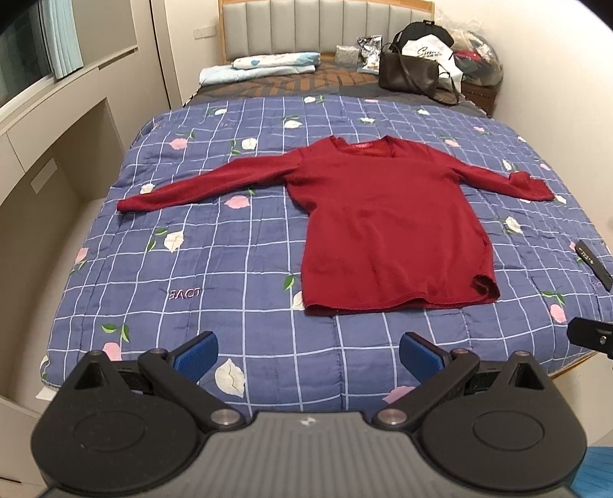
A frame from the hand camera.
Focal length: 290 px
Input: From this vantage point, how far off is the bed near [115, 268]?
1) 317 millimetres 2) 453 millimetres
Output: 2
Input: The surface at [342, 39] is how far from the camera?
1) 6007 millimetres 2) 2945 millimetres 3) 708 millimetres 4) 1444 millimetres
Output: 4
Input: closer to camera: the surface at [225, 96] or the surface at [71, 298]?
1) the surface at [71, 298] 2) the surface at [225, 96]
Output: 1
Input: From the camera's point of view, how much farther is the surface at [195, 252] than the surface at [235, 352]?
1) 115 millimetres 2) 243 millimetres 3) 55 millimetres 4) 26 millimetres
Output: 1
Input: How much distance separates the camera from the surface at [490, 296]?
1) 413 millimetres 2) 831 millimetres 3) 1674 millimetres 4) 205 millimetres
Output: 1
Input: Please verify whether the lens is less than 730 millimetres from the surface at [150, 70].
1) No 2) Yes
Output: 1
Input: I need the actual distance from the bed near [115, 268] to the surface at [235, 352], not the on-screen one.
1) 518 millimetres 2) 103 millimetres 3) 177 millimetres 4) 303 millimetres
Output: 4
